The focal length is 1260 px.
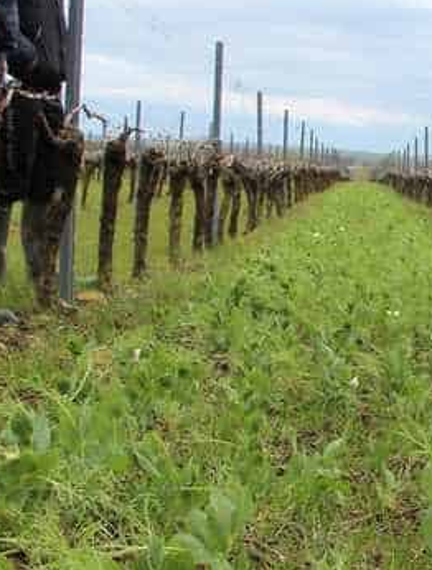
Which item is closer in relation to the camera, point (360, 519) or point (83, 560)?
point (83, 560)

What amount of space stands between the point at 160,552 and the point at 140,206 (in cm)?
772

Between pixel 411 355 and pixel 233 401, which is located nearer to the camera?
pixel 233 401

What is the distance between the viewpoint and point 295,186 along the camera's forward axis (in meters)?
35.1

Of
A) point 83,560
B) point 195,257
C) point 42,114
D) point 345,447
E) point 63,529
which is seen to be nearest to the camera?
point 83,560

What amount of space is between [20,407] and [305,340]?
2.75 meters

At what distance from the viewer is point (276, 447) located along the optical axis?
387 centimetres

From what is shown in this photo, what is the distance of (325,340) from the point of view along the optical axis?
546 cm

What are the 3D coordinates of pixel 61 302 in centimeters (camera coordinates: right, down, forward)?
(-83, 10, 693)

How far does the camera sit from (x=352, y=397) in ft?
14.4

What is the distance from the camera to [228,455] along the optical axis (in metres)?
3.41

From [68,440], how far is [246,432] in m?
0.54

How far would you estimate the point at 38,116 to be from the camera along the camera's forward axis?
675 centimetres

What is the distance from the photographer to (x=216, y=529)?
2486mm

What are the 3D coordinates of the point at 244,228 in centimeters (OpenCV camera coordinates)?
(46, -90, 2015)

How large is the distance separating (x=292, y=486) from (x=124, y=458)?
0.41 m

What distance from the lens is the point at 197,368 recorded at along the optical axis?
181 inches

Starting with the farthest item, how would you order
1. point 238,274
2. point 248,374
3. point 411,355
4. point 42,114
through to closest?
point 238,274
point 42,114
point 411,355
point 248,374

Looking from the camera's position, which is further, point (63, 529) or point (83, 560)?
point (63, 529)

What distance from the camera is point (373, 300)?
7.44 metres

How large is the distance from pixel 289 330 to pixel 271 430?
219 centimetres

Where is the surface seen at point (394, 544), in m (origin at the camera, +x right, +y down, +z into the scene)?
(0.41, 0.59, 2.85)

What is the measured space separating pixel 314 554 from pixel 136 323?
12.8 feet
